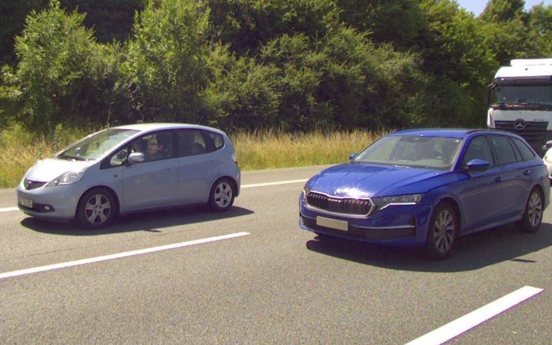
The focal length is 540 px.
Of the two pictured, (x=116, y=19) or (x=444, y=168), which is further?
(x=116, y=19)

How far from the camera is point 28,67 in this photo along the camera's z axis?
1607 cm

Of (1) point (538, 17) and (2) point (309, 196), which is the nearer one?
(2) point (309, 196)

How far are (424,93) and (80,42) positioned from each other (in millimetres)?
21401

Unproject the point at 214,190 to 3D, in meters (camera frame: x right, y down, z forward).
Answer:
(-1.05, 0.29, 9.21)

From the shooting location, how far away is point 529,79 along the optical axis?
2107 cm

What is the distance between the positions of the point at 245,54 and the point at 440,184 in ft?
66.3

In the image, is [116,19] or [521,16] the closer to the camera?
[116,19]

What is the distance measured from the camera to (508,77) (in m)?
21.6

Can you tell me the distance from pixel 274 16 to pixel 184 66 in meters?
11.0

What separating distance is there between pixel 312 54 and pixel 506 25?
33.7 m

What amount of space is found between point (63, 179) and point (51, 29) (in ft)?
51.7

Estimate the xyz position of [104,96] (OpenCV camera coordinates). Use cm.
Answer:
(-657, -275, 1991)

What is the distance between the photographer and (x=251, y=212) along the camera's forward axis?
935 centimetres

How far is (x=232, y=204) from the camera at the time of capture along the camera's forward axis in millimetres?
9546

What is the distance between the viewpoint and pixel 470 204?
6.94m

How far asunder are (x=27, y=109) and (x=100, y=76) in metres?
3.98

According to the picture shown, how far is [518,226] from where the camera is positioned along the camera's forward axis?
8.82 meters

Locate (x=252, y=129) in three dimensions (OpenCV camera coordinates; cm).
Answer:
(-108, -185, 2416)

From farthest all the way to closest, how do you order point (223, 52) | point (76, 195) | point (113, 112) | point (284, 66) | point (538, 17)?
1. point (538, 17)
2. point (284, 66)
3. point (223, 52)
4. point (113, 112)
5. point (76, 195)

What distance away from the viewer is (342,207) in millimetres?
6519

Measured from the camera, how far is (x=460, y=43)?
134ft

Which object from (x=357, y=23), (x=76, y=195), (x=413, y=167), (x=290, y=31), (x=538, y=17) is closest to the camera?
(x=413, y=167)
